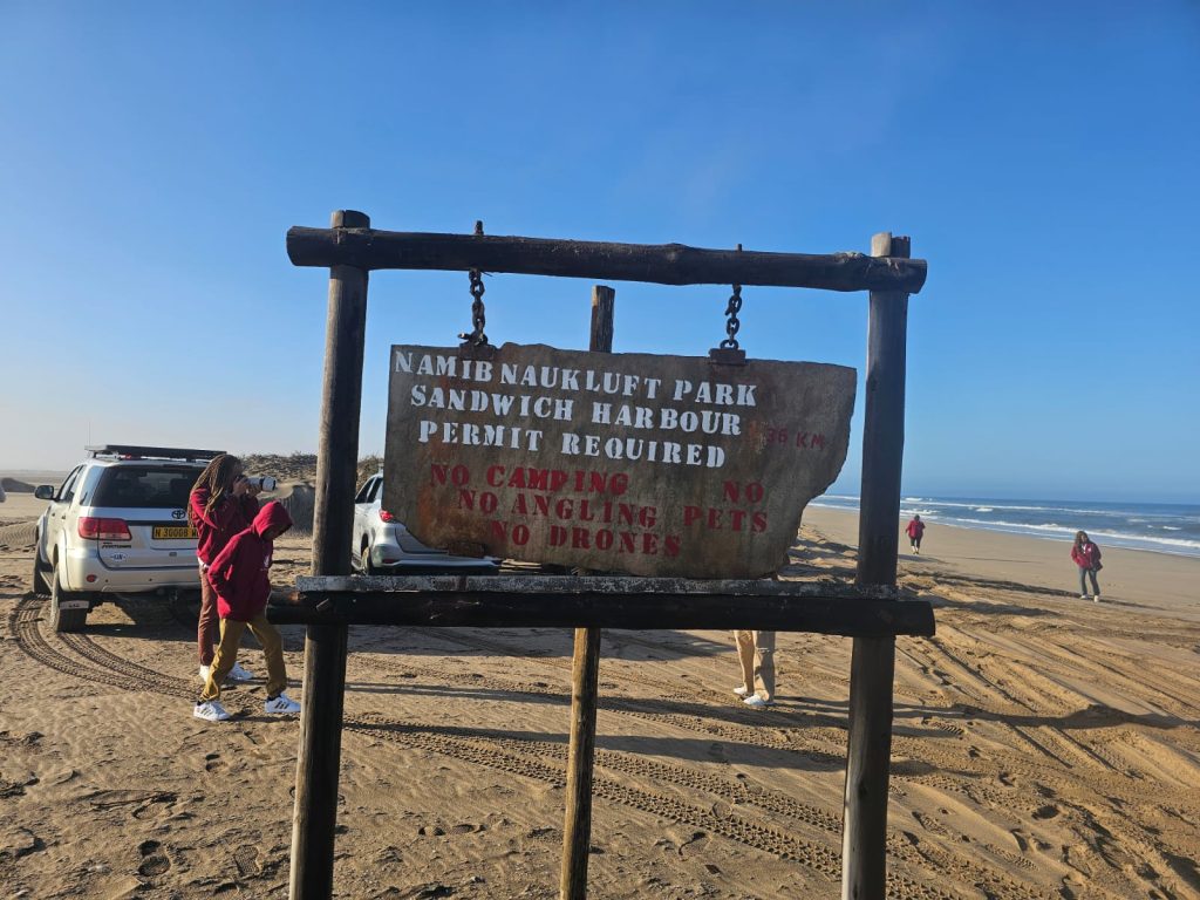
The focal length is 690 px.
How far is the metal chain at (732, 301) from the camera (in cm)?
250.8
